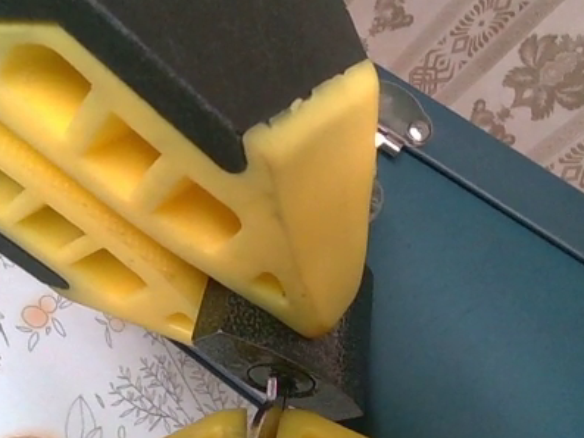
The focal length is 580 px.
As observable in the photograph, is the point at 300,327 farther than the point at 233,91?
Yes

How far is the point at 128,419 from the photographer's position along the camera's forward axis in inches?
10.77

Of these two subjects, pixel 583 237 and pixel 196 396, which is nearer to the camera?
pixel 583 237

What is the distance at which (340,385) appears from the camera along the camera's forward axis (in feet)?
0.299

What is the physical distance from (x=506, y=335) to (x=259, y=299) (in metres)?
0.064

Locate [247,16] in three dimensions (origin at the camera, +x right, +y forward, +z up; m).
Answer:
(-0.006, 0.070, 0.025)

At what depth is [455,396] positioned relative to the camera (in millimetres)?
116

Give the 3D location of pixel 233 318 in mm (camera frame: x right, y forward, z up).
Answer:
(-9, 84, -15)

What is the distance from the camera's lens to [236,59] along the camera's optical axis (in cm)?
6.6

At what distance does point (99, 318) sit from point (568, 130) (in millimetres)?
382

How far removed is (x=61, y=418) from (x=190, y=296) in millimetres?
206

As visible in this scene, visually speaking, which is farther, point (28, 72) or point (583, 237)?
point (583, 237)

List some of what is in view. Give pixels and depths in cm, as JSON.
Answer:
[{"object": "dark blue case", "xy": [484, 310], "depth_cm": 12.3}]

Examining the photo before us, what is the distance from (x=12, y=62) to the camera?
64 mm

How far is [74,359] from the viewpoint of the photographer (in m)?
0.275

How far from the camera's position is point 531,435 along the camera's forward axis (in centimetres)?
11.6

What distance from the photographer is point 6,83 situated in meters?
0.066

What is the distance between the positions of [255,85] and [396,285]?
6.8 cm
